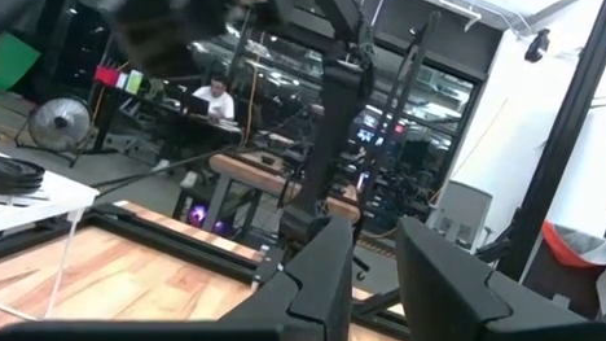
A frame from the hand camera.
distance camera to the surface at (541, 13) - 3.58 meters.
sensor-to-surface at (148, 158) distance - 4.27 meters.
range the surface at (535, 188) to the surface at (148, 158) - 4.04 meters.
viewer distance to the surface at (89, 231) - 0.74 meters.
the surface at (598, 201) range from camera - 3.21 meters.
